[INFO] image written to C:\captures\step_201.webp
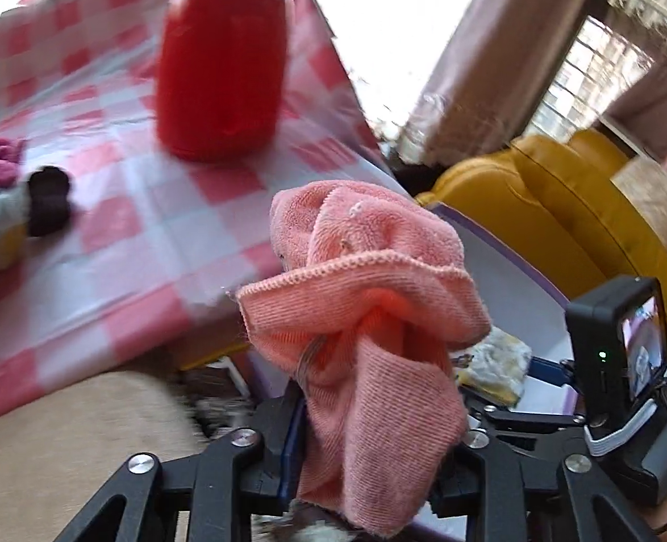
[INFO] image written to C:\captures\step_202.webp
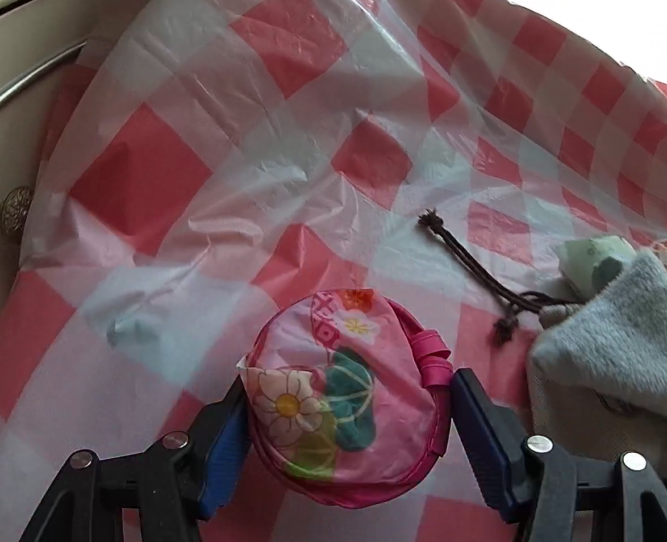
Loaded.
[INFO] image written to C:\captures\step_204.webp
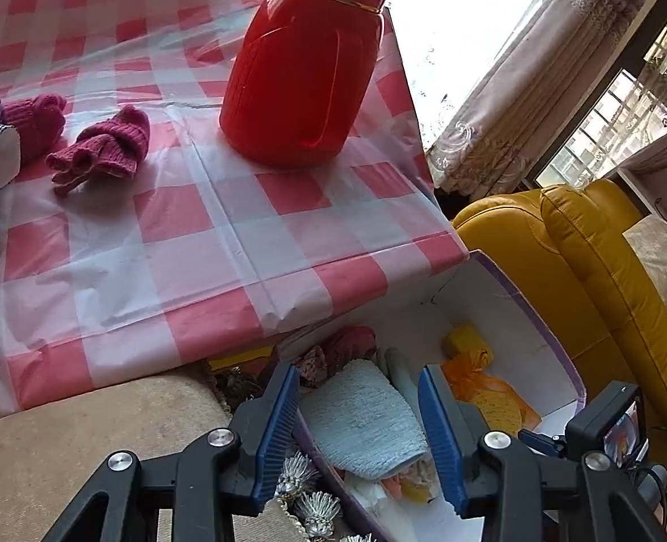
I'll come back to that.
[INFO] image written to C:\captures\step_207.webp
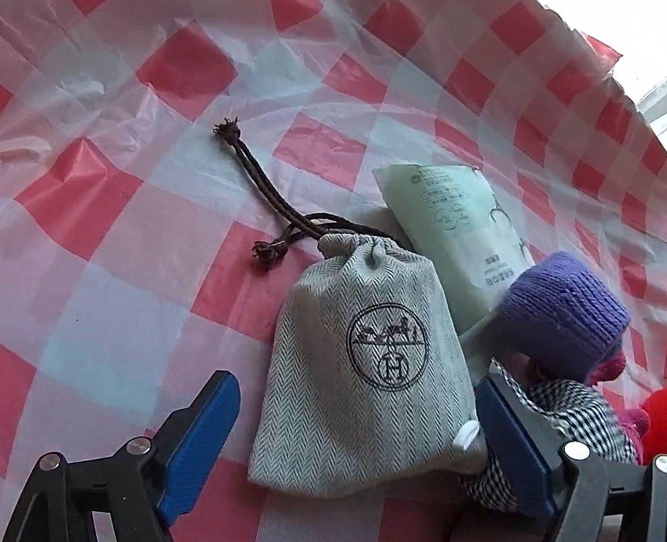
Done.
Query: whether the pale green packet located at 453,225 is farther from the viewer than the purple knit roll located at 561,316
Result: Yes
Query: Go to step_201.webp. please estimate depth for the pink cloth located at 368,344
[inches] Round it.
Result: It's roughly 3 inches from the lens.
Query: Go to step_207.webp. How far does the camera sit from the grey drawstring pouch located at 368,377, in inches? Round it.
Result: That's 5 inches.
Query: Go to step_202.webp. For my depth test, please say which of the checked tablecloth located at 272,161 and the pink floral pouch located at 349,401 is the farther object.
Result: The checked tablecloth is more distant.
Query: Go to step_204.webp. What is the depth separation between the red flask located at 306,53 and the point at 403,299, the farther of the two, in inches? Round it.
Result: That's about 5 inches.
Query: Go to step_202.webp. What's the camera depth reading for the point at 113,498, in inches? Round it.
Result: About 2 inches from the camera.
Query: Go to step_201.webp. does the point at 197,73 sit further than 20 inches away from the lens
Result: No
